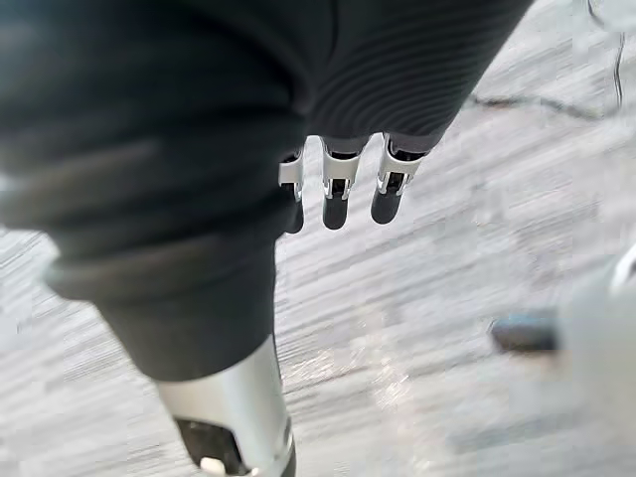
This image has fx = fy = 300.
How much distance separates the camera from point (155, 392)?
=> 29.9 in from the camera.
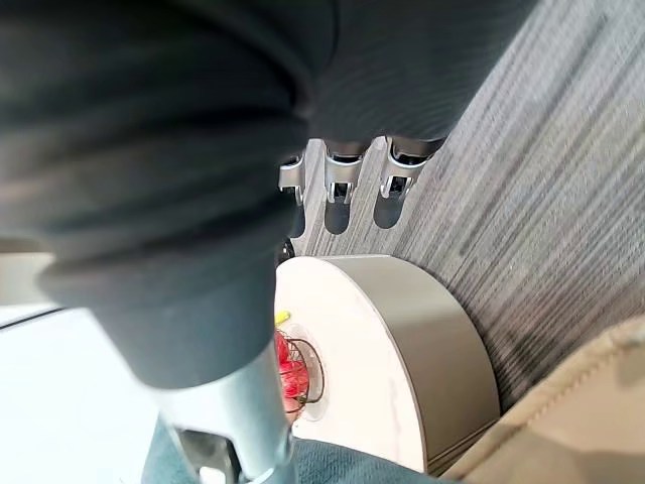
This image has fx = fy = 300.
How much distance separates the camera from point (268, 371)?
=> 2.9 in from the camera.
